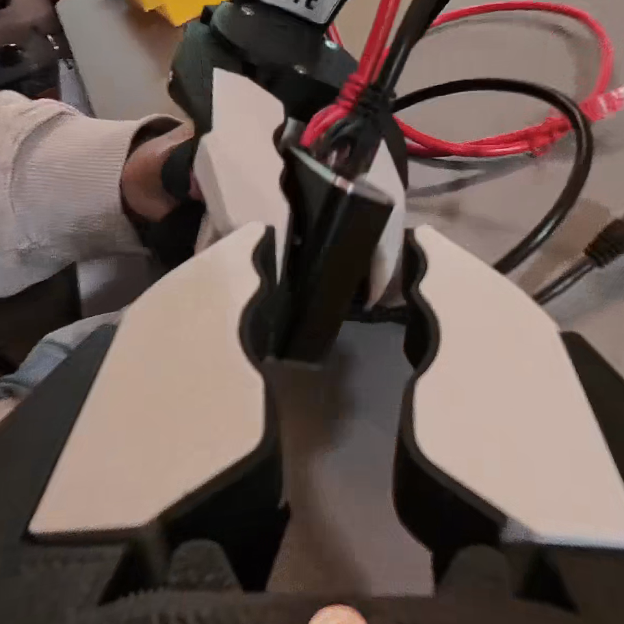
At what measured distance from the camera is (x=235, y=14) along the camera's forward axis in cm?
22.0

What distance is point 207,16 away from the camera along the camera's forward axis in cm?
22.2

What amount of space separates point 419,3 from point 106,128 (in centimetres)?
19.6

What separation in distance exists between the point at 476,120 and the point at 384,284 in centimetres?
18.6

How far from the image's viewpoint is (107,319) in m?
0.444

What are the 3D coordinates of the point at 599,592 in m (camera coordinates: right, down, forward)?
(0.031, 0.029, 0.060)

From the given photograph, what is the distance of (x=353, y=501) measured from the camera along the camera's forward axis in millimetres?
210

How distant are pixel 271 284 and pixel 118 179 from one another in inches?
7.23

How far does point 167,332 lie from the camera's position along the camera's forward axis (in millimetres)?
95

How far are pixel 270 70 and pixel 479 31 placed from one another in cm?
22.5

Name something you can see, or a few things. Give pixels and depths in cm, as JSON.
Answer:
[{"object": "switch", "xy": [326, 280], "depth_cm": 15.7}]

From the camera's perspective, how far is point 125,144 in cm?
28.2

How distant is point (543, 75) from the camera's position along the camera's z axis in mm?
313

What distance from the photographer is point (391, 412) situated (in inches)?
8.83

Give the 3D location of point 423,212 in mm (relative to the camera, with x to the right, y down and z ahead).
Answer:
(59, -54, 279)
